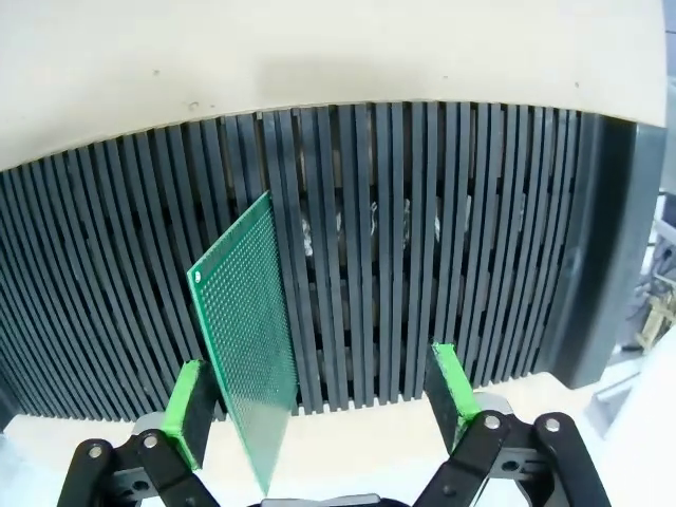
[request] Need the closer of pixel 463,326 and the BCB @ 245,318 to the camera.
[reply] Looks like the BCB @ 245,318.
[request] What is the depth value of pixel 567,219?
[reply] Roughly 190 millimeters from the viewpoint.
[request] Which one is more distant from the lens: pixel 507,375 or pixel 133,371?
[reply] Pixel 507,375 is the more distant one.
[request] How far does pixel 321,343 lie from the point of view of this shot?
[reply] Roughly 214 millimeters.
